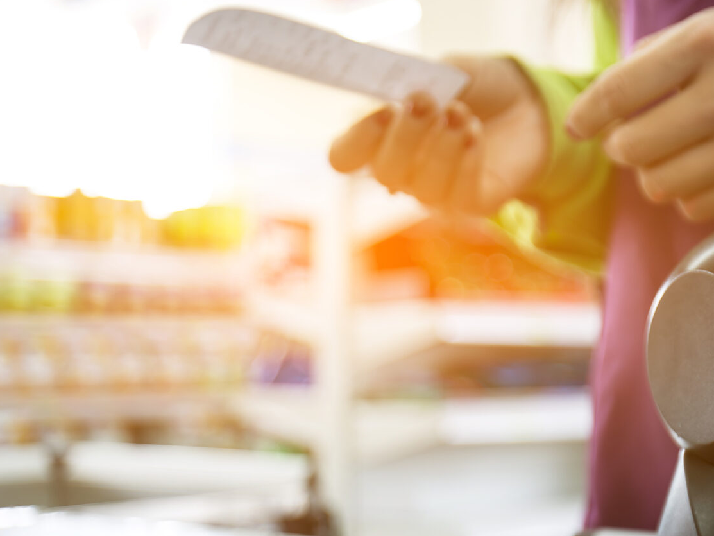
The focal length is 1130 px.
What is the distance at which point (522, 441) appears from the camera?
299 centimetres

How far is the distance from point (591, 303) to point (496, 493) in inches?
22.9

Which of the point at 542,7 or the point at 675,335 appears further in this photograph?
the point at 542,7

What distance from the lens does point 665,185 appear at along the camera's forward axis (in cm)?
67

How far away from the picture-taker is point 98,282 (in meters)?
4.34

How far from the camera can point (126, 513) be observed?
2.10 metres

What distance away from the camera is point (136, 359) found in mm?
4251

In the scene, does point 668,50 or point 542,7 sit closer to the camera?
point 668,50

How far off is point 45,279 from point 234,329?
717 millimetres

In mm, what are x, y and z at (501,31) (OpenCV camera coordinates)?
(507, -824, 3939)

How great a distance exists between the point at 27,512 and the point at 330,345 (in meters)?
1.61

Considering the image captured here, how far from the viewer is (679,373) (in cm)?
49

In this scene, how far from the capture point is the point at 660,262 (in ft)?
2.86

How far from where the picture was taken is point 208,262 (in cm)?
456

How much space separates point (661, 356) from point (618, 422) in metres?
0.37

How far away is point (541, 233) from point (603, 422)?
20 centimetres

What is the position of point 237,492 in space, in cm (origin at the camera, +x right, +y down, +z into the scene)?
(-24, 45, 229)

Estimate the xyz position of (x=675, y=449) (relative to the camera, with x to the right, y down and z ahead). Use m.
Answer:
(0.24, 0.14, 0.82)

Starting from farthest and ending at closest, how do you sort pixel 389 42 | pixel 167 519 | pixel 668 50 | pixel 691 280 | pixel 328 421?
1. pixel 389 42
2. pixel 328 421
3. pixel 167 519
4. pixel 668 50
5. pixel 691 280

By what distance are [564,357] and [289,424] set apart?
0.79 meters

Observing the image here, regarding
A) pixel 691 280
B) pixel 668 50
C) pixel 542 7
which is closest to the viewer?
pixel 691 280

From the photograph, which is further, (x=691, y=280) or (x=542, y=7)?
(x=542, y=7)

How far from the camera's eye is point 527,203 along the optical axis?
3.19 ft
